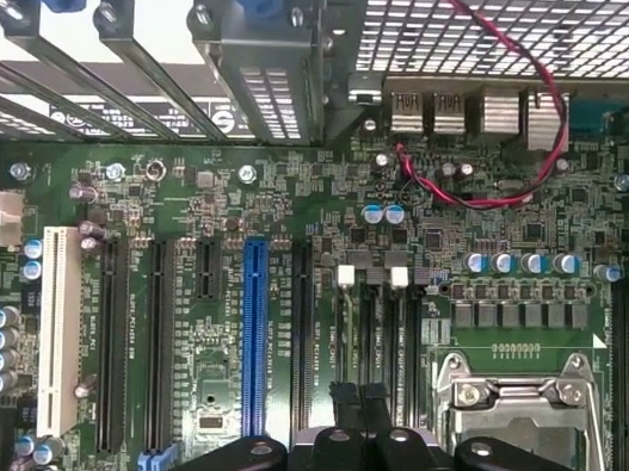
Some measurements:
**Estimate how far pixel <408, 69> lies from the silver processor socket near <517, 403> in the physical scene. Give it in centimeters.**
14.8cm.

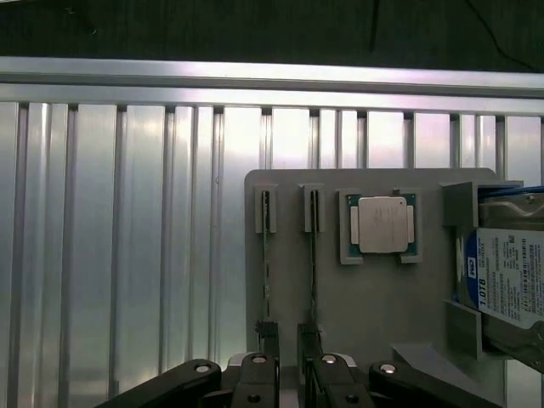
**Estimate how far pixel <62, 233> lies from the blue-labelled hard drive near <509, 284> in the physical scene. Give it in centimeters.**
32.6cm.

